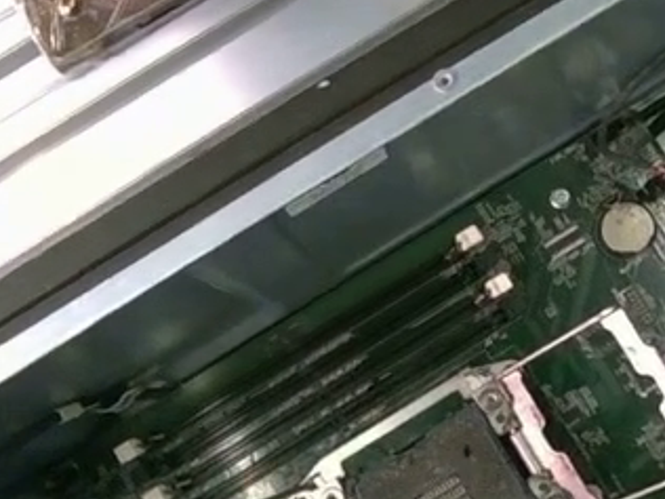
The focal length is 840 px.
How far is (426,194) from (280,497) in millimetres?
126

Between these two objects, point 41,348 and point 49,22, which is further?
point 49,22

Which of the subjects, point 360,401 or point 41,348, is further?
point 360,401

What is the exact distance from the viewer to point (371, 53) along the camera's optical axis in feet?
0.593

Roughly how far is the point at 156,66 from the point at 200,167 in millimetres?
208

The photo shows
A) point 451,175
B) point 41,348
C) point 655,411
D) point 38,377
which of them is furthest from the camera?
point 655,411

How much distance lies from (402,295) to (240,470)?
0.090 m

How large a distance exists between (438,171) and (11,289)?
0.134m

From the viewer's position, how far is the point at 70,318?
18.1 centimetres

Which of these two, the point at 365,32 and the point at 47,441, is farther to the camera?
the point at 365,32

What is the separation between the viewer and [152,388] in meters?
0.323

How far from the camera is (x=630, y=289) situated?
1.009 ft

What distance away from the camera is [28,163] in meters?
0.375

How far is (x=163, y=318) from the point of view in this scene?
0.844 ft

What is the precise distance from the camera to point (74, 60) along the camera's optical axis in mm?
375

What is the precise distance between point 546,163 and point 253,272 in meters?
0.131

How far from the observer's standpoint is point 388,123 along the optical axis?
7.02 inches

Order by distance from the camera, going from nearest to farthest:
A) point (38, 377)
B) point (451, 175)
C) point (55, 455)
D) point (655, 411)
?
point (38, 377) → point (451, 175) → point (655, 411) → point (55, 455)

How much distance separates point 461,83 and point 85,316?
9.3 cm

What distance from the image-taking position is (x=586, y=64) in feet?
0.777

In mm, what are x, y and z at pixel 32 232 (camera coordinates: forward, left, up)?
(368, 124, 6)

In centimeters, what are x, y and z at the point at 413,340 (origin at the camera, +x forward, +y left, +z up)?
(31.4, -3.1, -3.4)

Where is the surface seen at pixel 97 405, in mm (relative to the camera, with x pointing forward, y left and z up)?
(299, 81, -55)
